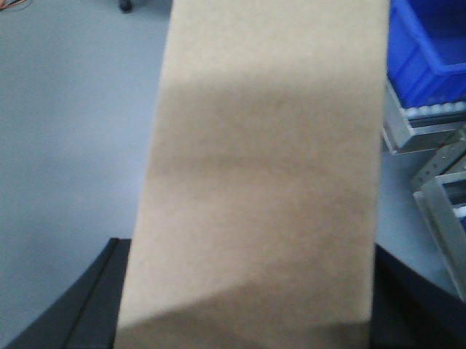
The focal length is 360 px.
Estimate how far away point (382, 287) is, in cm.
9.0
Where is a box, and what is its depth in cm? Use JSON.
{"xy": [269, 160], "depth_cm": 8.3}
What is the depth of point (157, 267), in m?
0.08
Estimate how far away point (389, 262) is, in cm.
9.5
